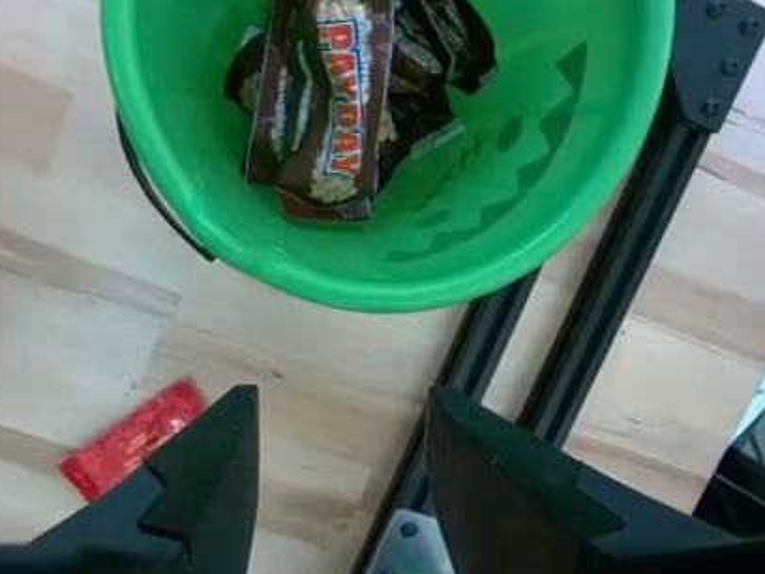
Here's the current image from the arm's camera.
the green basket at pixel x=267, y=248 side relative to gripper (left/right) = Left
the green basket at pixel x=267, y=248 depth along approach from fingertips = 8cm
